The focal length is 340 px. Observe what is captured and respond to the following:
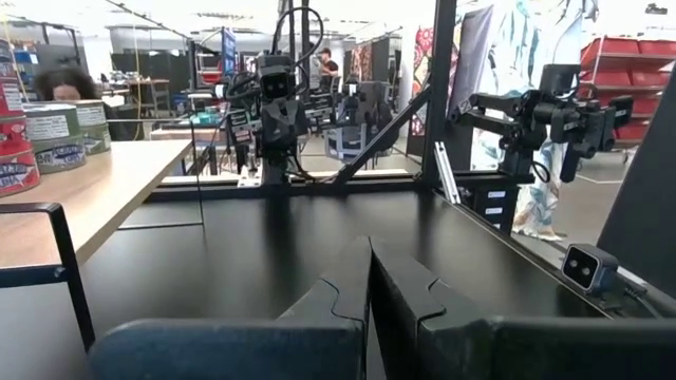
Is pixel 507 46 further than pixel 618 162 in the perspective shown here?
No

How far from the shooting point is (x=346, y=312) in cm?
6.0

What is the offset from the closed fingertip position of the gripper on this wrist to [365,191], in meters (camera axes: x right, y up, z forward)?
(0.048, 0.023, 0.662)

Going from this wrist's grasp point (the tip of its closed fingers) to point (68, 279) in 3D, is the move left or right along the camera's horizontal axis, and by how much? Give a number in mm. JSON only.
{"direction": "left", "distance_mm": 160}

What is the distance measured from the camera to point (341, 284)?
7.1cm

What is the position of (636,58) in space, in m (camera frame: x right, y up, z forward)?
(3.124, 1.421, 3.572)

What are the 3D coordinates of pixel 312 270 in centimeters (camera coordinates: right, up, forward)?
(-3.7, -10.2, 45.2)

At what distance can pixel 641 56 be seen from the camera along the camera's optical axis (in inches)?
137.86

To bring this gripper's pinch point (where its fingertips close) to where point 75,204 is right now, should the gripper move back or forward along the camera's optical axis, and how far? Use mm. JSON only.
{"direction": "forward", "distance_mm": 164}

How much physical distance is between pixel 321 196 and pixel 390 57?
4.123 meters

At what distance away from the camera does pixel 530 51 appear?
2443 mm

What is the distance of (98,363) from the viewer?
3.4cm

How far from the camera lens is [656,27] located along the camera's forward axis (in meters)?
3.423

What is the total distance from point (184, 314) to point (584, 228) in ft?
9.732

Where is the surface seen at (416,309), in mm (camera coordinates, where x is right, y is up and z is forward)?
(14, -21, 62)

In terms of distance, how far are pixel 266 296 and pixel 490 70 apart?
311.4cm

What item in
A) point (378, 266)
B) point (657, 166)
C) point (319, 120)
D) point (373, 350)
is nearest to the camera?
point (378, 266)

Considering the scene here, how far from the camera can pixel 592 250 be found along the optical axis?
15.63 inches

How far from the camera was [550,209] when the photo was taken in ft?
8.084

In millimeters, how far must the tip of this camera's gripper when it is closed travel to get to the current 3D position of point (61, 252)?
176

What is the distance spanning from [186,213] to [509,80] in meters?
2.785

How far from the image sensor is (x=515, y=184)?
83.0 centimetres

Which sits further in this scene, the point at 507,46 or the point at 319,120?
the point at 507,46

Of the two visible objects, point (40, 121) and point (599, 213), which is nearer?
point (40, 121)

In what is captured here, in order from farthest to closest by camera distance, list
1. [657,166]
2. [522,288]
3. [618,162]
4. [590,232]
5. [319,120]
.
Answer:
1. [618,162]
2. [590,232]
3. [657,166]
4. [319,120]
5. [522,288]

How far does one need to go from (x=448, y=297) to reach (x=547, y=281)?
44.9 cm

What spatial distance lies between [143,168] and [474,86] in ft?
10.784
